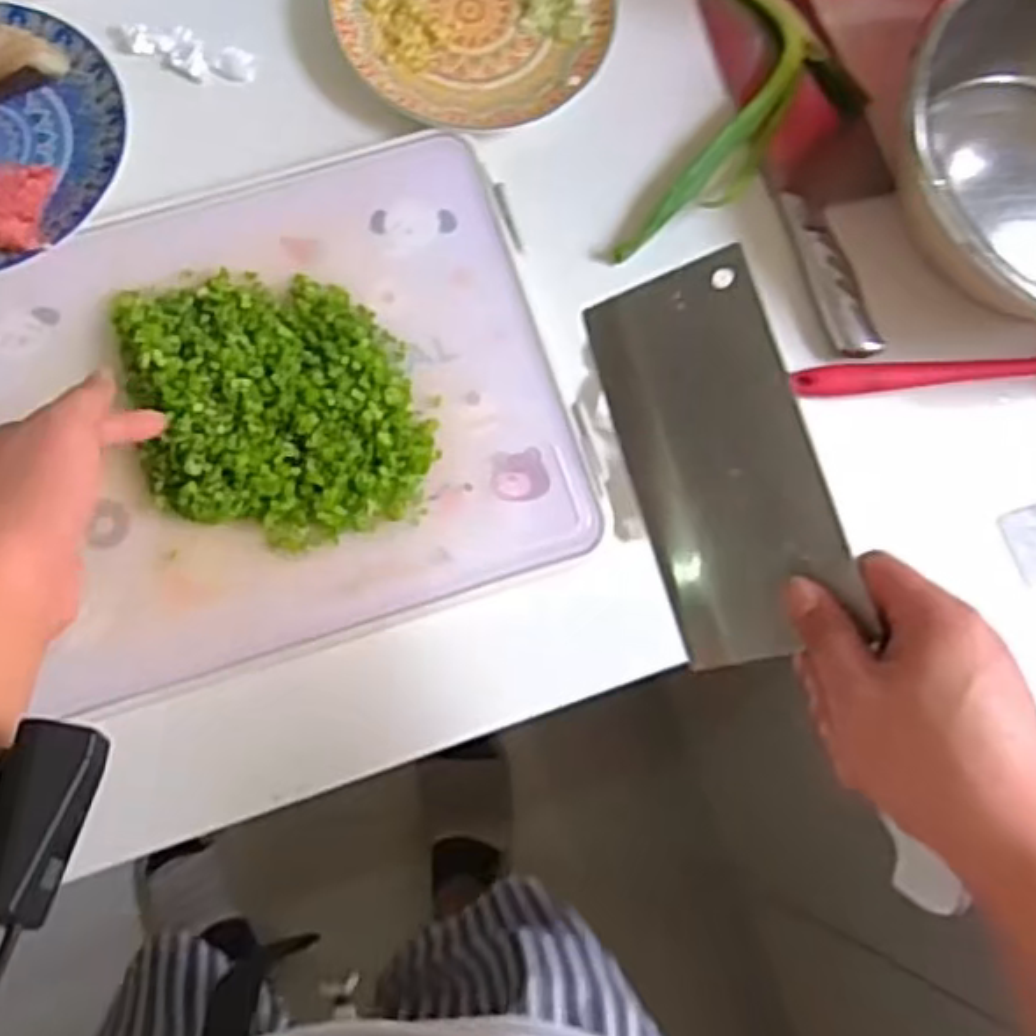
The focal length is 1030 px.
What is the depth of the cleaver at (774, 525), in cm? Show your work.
Endpoints: (712, 253), (930, 912)
True size ≈ 34.4 cm
Size in the image = √((930 - 712)² + (912 - 253)²) = 694 px
Depth = focal length × true size / size in the image = 1030 × 34.4 / 694 = 51.1 cm
